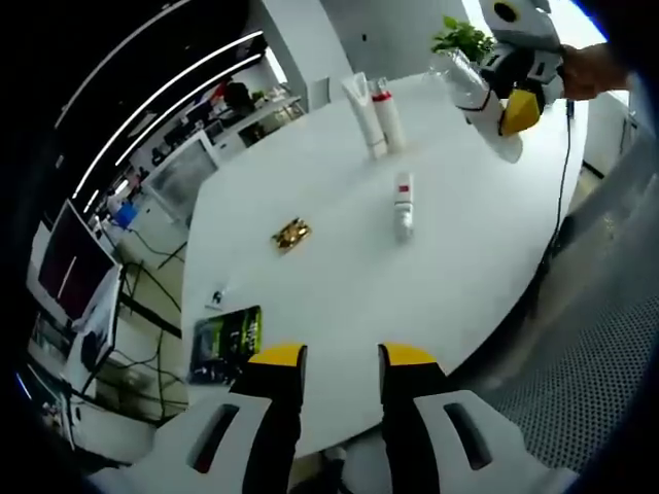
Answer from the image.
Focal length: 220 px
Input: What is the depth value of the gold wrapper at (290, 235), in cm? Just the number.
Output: 36.6
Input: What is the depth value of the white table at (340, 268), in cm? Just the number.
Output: 28.6
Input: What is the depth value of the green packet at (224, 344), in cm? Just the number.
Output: 26.7
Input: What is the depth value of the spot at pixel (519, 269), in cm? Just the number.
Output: 18.4
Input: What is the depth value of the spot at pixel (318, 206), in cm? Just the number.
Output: 39.3
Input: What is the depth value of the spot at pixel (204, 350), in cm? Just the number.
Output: 27.2
